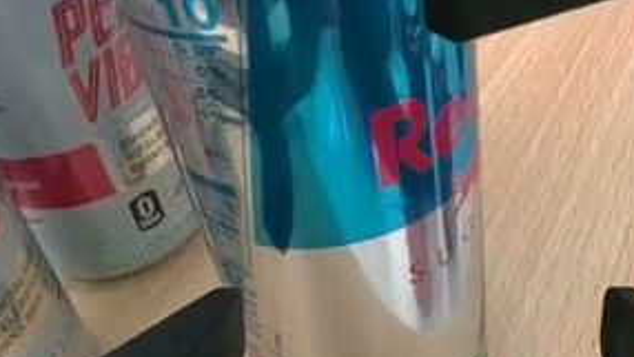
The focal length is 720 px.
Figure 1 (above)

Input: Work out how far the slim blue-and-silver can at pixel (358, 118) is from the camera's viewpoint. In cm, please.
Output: approx. 9.9cm
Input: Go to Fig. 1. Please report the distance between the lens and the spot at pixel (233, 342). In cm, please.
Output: approx. 9.8cm
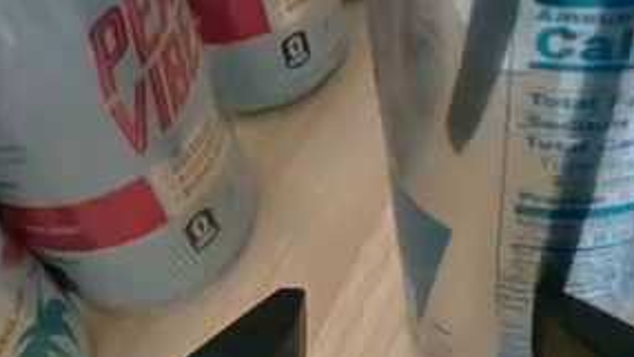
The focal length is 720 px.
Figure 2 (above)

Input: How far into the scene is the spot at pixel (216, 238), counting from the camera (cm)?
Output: approx. 16.9cm
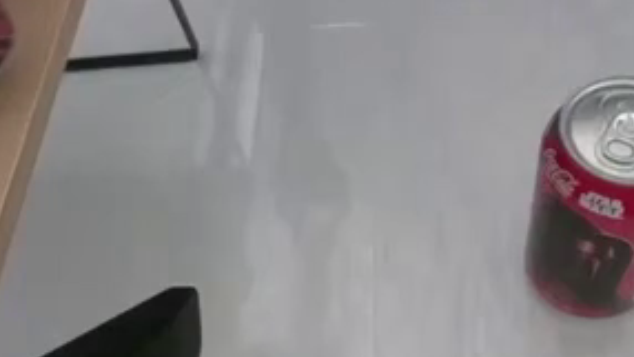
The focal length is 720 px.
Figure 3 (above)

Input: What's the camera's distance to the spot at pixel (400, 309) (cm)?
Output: approx. 37.9cm
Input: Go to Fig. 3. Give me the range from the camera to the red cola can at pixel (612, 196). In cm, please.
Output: approx. 27.0cm
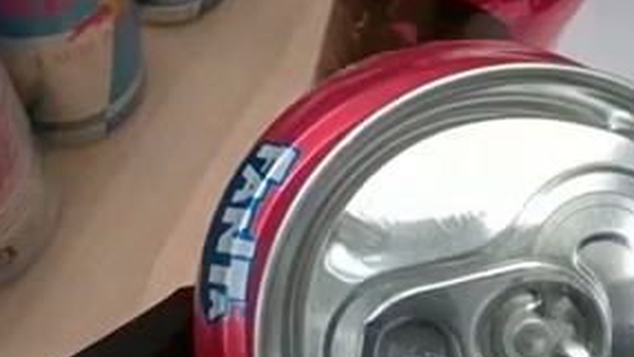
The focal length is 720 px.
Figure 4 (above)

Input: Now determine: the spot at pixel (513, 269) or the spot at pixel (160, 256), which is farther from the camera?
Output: the spot at pixel (160, 256)
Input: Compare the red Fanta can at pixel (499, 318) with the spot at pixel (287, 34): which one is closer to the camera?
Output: the red Fanta can at pixel (499, 318)
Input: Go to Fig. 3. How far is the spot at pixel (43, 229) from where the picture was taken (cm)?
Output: approx. 44.7cm
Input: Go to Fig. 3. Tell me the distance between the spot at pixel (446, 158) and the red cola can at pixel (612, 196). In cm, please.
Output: approx. 16.2cm
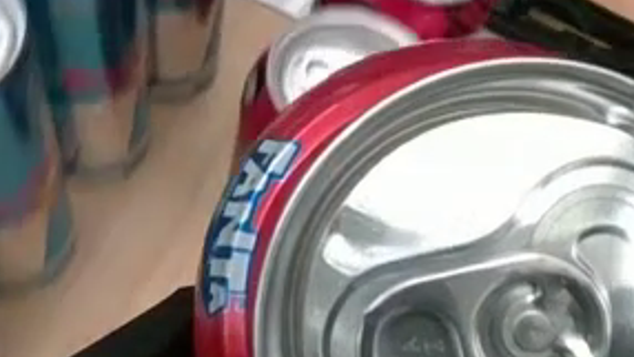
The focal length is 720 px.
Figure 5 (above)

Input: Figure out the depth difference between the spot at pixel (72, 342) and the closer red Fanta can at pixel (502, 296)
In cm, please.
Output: approx. 21.0cm
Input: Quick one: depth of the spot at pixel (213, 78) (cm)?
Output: approx. 35.2cm
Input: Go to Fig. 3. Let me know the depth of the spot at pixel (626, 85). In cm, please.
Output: approx. 28.3cm
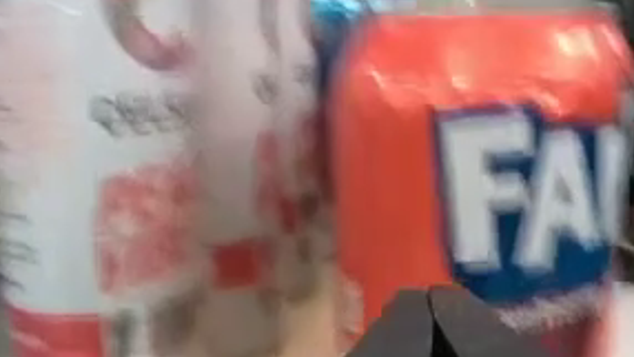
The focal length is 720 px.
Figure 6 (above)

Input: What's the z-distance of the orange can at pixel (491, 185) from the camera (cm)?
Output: approx. 13.7cm
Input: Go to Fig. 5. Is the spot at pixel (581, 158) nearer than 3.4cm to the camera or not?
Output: no
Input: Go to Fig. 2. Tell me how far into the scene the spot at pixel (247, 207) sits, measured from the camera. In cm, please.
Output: approx. 18.1cm
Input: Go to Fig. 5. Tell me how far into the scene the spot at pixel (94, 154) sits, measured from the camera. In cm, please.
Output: approx. 28.9cm
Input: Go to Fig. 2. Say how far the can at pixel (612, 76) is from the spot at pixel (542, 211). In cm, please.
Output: approx. 2.4cm
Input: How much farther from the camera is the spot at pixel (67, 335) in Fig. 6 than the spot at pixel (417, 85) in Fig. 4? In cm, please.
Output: 10.8cm
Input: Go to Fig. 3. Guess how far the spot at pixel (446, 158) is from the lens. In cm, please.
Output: approx. 42.7cm
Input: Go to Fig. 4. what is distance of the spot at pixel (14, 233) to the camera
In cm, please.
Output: approx. 19.7cm
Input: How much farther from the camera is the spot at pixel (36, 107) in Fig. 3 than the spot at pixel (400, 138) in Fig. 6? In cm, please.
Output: 14.9cm
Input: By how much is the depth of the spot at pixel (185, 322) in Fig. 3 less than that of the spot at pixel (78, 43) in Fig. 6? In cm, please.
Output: 7.1cm
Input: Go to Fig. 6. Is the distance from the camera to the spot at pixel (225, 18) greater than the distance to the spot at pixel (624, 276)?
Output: no
